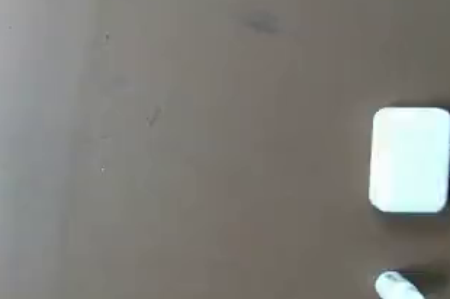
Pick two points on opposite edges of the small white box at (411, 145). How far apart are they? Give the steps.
Physical span ≈ 10.7 cm
Edges: (409, 212), (413, 107)
Span in the image = √((413 − 409)² + (212 − 107)²) = 105 px
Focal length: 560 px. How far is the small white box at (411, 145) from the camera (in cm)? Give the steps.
Depth = focal length × physical span / span in the image = 560 × 10.7 / 105 = 57.1 cm
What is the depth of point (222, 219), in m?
0.613
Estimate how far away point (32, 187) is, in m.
0.610
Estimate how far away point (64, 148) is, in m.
0.605
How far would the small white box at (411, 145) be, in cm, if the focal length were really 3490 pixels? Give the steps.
Depth = focal length × physical span / span in the image = 3490 × 10.7 / 105 = 355.6 cm
